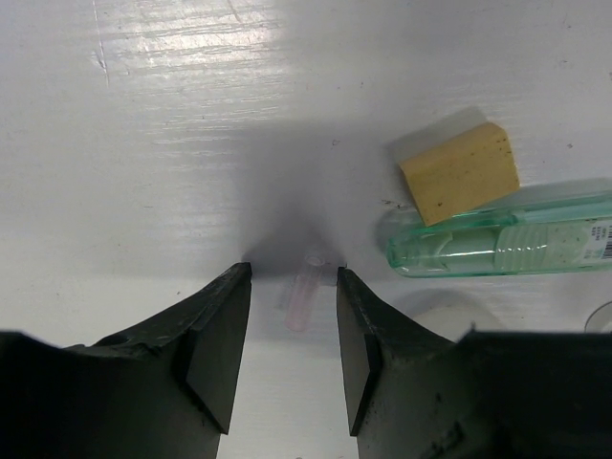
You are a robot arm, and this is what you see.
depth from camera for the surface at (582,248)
12.8 centimeters
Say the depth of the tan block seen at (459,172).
11.9 centimeters
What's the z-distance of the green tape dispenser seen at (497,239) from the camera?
13.0 centimeters
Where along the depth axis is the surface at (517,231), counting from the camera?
12.8 centimeters
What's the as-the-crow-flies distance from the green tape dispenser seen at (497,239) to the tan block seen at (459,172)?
3.0 centimeters
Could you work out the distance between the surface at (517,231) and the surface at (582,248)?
2.3 centimeters
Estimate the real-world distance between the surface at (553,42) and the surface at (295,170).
8.8 centimeters
